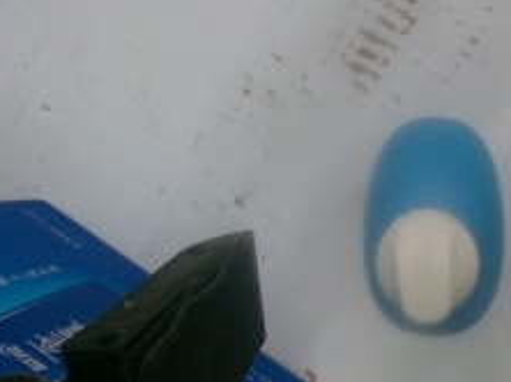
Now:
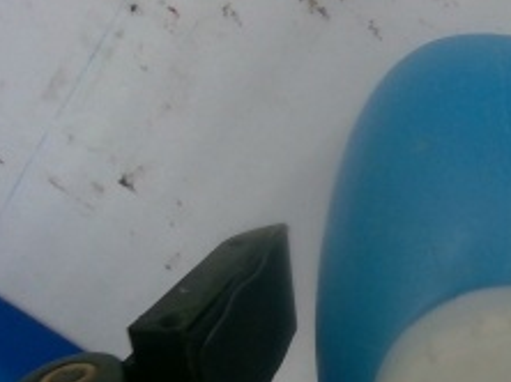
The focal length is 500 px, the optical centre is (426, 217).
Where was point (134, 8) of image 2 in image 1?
[247, 92]
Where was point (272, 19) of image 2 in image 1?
[332, 95]
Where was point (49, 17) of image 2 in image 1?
[196, 100]
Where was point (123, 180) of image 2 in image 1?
[237, 201]
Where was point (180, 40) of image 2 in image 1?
[275, 110]
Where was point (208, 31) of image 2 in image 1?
[292, 104]
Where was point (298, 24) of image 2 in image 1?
[348, 97]
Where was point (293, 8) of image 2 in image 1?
[345, 87]
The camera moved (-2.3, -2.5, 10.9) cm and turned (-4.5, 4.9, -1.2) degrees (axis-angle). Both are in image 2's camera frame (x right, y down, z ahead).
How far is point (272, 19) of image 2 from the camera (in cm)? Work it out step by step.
Match in image 1: (332, 95)
Lens distortion: small
Without the rotation = (332, 95) rotated by (4.5, -4.9, 1.2) degrees = (287, 47)
Disparity in y = 47 − 19 = 28 px
Pixels from centre = 47 − 217 = -170 px
Depth = (focal length × move down − pixels from centre × move ahead) ÷ disparity = (500 × (-2.5) − (-170) × 10.9) ÷ 28 = (-1250 − (-1853)) ÷ 28 = 603 ÷ 28 = 21.5 cm
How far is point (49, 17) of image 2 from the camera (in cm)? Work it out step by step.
Match in image 1: (196, 100)
Lens distortion: small
Without the rotation = (196, 100) rotated by (4.5, -4.9, 1.2) degrees = (139, 46)
Disparity in x = 139 − 49 = 90 px
Pixels from centre = 139 − 426 = -287 px
Depth = (focal length × move right − pixels from centre × move ahead) ÷ disparity = (500 × (-2.3) − (-287) × 10.9) ÷ 90 = (-1150 − (-3128.3)) ÷ 90 = 1978.3 ÷ 90 = 22.0 cm
